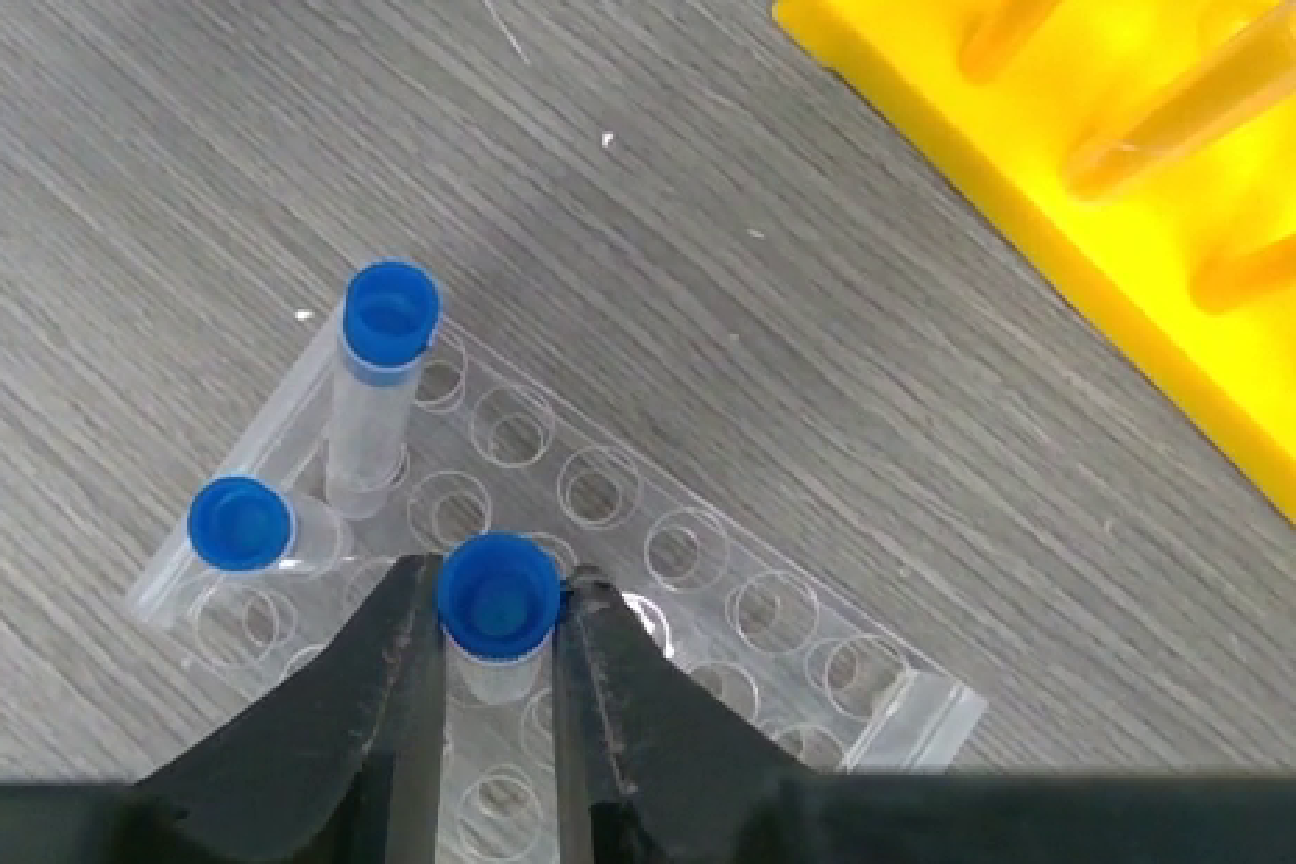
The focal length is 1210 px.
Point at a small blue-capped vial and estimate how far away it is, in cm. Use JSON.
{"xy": [503, 583], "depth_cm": 12.3}
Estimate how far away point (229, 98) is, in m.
0.254
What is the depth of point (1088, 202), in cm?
23.3
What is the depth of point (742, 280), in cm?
24.9
